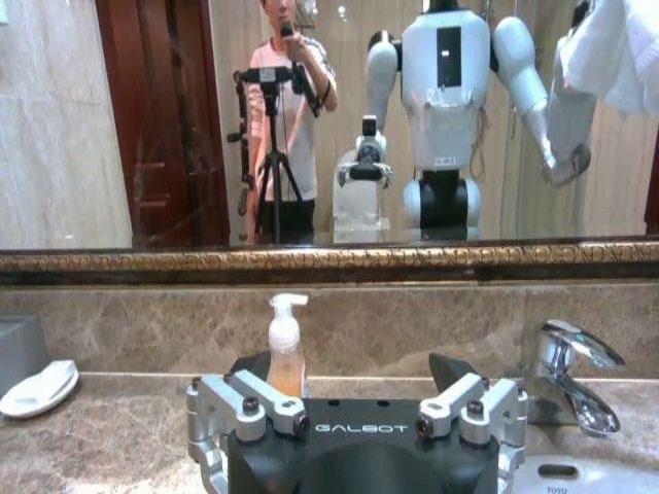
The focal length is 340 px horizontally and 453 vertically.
How much further from the lens than the orange soap pump bottle @ (285,349) is the point at (449,294) (cm)? 8.3
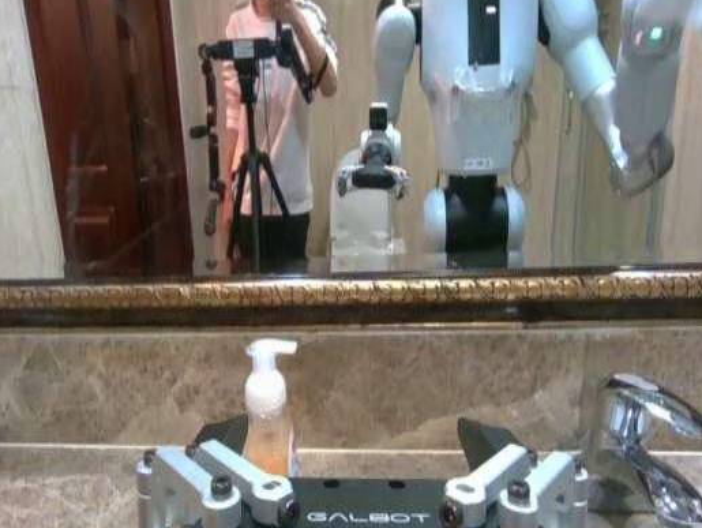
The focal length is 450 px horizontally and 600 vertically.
How much further from the lens than the soap bottle @ (269,407) is the point at (33,81) (cm)? 67.7
